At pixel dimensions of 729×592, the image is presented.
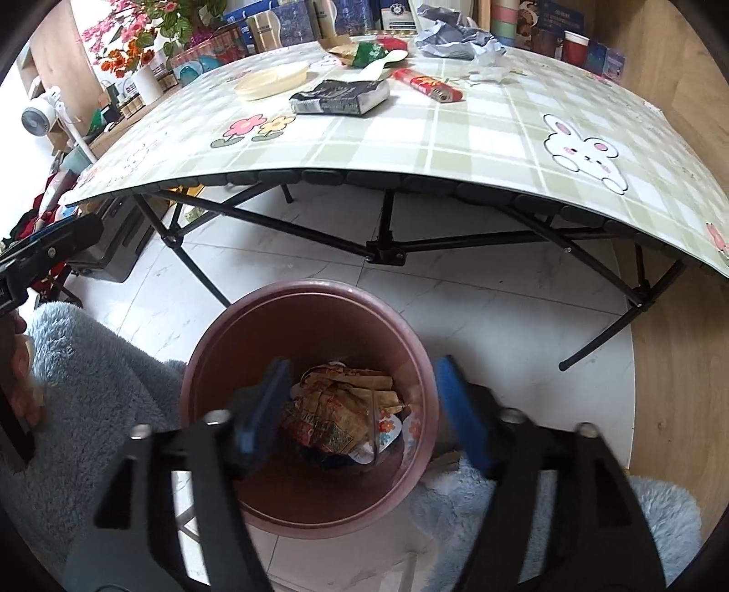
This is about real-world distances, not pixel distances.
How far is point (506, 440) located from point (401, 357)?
221 millimetres

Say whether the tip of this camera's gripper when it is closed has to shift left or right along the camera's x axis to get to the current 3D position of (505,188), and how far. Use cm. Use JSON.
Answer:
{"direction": "right", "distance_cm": 7.0}

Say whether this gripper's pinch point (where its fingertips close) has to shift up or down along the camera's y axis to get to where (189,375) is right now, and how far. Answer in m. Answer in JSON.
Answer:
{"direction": "down", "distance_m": 0.054}

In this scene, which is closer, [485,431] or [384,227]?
[485,431]

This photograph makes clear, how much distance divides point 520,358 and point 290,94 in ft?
2.083

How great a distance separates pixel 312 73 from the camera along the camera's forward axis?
0.872ft

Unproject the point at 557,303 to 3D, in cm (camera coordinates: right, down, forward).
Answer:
(49.0, 3.0, 59.5)

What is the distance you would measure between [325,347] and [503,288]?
0.474 metres

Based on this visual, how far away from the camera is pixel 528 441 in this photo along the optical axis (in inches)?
2.39

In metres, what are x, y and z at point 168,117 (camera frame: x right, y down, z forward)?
(-0.325, -0.288, 0.310)

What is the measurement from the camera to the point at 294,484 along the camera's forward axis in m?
0.290

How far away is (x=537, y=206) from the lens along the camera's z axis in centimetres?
12.2

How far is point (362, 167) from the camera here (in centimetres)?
14.0

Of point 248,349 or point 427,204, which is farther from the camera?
point 427,204

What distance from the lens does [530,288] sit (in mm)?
626

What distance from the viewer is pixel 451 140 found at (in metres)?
0.147

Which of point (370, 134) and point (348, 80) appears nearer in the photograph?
point (370, 134)

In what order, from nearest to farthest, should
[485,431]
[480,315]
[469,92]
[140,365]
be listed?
[485,431]
[469,92]
[140,365]
[480,315]

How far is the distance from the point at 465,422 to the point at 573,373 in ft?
2.089

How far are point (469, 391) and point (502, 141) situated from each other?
0.152 m

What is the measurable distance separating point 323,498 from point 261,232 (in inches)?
29.89

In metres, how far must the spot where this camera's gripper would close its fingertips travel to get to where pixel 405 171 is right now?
0.100

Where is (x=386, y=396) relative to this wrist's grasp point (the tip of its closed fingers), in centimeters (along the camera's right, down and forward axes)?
(2.8, 10.8, 23.9)

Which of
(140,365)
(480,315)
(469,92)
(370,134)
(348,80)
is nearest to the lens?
(370,134)

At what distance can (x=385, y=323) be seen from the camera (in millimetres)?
270

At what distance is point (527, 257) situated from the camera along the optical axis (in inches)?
26.48

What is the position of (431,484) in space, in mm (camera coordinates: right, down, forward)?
(89, 260, 305)
